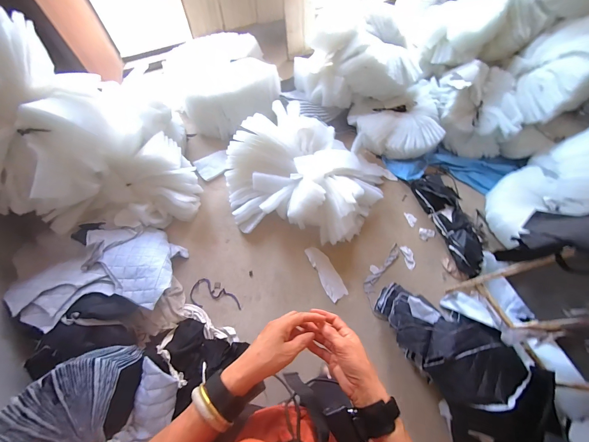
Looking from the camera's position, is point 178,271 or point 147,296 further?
point 178,271

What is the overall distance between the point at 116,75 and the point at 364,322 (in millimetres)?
1940

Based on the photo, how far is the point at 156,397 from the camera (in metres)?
0.972

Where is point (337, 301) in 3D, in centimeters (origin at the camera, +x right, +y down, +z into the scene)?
(21.3, 39.7, 132.9)

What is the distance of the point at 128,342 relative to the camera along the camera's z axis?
112.7 centimetres

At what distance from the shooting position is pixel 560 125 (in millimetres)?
1414

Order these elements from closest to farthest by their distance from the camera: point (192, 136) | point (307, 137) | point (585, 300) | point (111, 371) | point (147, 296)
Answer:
point (585, 300) → point (111, 371) → point (147, 296) → point (307, 137) → point (192, 136)

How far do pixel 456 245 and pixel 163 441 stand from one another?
4.796 feet

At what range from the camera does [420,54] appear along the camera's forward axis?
1.587 metres

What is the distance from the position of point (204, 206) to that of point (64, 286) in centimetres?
69.9

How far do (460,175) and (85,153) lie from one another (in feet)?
6.520

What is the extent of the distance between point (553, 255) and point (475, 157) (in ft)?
3.306

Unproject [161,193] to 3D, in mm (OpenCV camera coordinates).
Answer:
(-681, -141, 1378)

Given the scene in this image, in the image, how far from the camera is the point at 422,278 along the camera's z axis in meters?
1.391

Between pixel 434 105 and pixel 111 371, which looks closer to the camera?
pixel 111 371

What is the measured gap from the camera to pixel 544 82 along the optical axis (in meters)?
1.362

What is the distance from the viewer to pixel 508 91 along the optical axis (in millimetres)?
1502

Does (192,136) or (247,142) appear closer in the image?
(247,142)

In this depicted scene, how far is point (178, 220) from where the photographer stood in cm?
145.0

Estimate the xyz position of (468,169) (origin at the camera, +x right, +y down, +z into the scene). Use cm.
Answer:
(105.9, -31.2, 163.4)

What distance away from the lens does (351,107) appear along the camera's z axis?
163.9 cm

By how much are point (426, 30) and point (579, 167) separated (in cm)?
107.4

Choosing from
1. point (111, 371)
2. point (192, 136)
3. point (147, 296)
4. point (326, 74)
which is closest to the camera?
point (111, 371)
